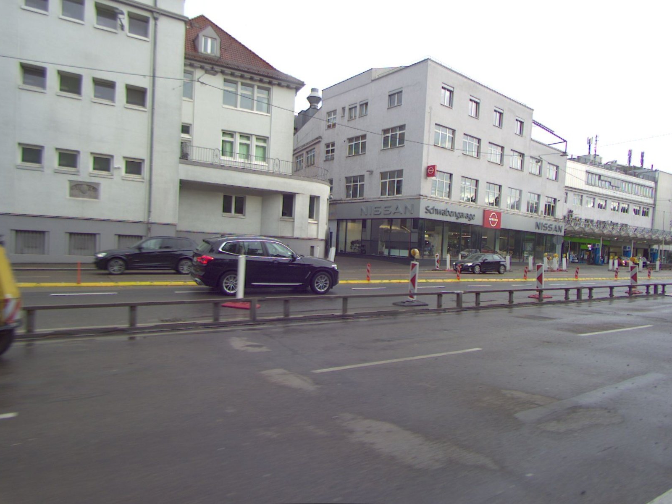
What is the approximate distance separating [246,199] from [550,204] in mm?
40263

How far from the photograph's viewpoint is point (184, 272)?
11.2 metres

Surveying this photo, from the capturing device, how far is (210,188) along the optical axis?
26.5 metres

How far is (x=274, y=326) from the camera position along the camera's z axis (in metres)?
8.18

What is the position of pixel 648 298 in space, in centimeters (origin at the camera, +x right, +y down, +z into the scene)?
(1168, 168, 1571)

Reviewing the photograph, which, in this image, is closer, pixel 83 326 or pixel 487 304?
pixel 83 326

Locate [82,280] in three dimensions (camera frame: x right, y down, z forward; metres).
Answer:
(-7.67, 0.83, 12.33)

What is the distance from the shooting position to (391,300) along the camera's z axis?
1037cm

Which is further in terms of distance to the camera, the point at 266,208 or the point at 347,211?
the point at 347,211

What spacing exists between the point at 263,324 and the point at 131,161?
18.7m

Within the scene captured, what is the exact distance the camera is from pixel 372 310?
395 inches

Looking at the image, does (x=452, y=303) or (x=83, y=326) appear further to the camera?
(x=452, y=303)

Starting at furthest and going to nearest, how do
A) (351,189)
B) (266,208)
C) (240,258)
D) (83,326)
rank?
(351,189), (266,208), (240,258), (83,326)

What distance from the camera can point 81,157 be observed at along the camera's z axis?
2136 centimetres

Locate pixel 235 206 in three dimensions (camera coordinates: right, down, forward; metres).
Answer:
(-7.72, -3.39, 31.50)

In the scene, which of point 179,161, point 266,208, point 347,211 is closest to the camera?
point 179,161

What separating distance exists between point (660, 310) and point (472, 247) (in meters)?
29.0

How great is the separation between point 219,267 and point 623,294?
51.0 ft

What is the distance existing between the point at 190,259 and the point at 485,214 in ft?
118

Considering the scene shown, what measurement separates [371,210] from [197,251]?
29.2 metres

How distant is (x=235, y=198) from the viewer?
31.5m

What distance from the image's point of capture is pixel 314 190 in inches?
1145

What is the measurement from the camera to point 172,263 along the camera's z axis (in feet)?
36.1
